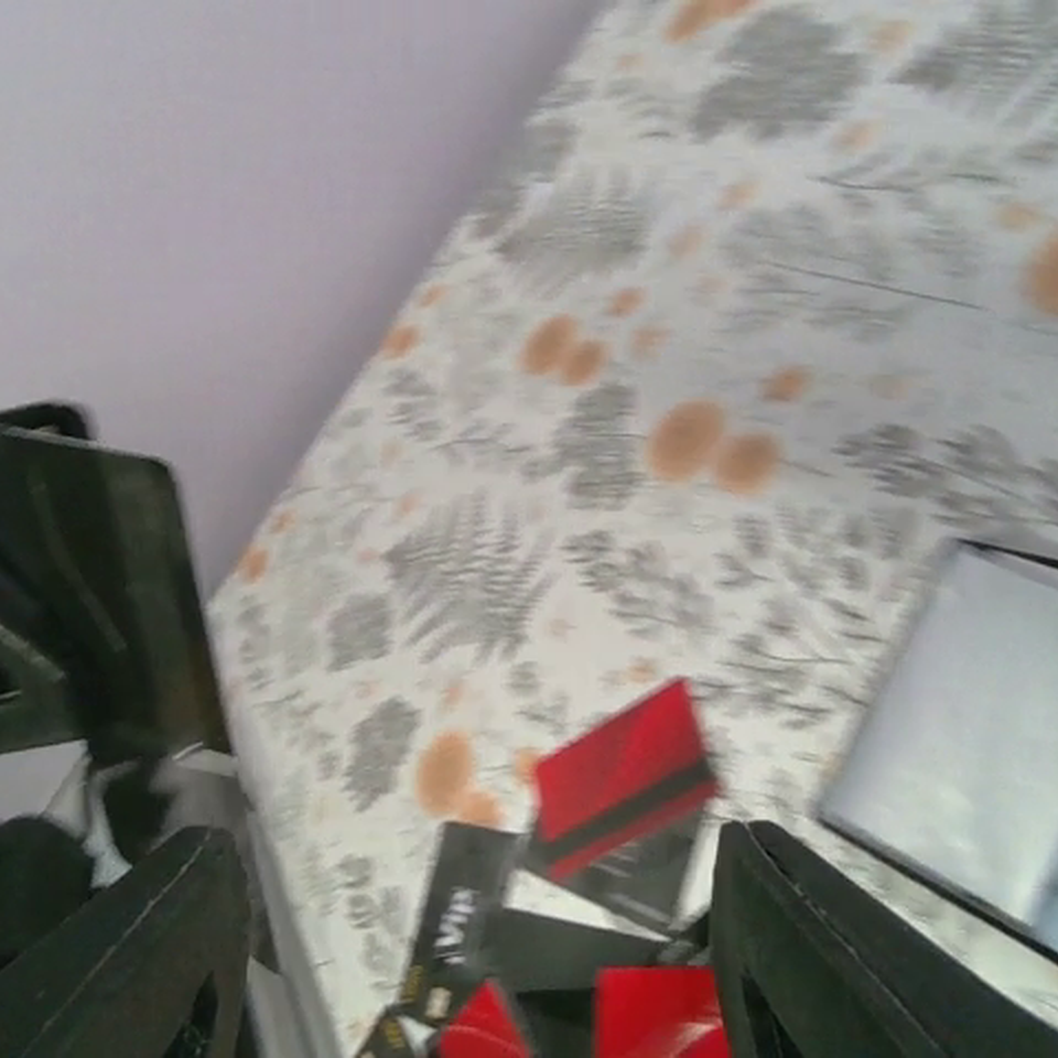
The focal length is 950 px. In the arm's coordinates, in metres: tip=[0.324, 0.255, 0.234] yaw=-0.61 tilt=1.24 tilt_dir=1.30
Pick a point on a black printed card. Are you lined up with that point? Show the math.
Black printed card: at (477, 854)
Where the gripper would land if lowered vertically: right of the image
Offset right in the image ≈ -0.232 m
Offset up in the image ≈ 0.116 m
Image right, in the arm's axes = (cos(yaw), sin(yaw)) = (cos(-0.61), sin(-0.61)) = (0.820, -0.573)
Image up, in the arm's axes = (-sin(yaw), cos(yaw)) = (0.573, 0.820)
Move = offset right × image right + offset up × image up = -0.232 × (0.820, -0.573) + 0.116 × (0.573, 0.820) = (-0.124, 0.228) m
Target = tip + move = (0.324, 0.255) + (-0.124, 0.228) = (0.200, 0.483) m
Length of the move = √((-0.124)² + 0.228²) = 0.260 m
Lined up (within 0.02 m)? 0.260 ≥ 0.02, so no
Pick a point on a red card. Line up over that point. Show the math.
Red card: at (657, 1001)
Where the gripper would land if lowered vertically: right of the image
Offset right in the image ≈ -0.141 m
Offset up in the image ≈ 0.042 m
Image right, in the arm's axes = (cos(yaw), sin(yaw)) = (cos(-0.61), sin(-0.61)) = (0.820, -0.573)
Image up, in the arm's axes = (-sin(yaw), cos(yaw)) = (0.573, 0.820)
Move = offset right × image right + offset up × image up = -0.141 × (0.820, -0.573) + 0.042 × (0.573, 0.820) = (-0.092, 0.115) m
Target = tip + move = (0.324, 0.255) + (-0.092, 0.115) = (0.232, 0.370) m
Length of the move = √((-0.092)² + 0.115²) = 0.147 m
Lined up before the move (within 0.02 m)? 0.147 ≥ 0.02, so no
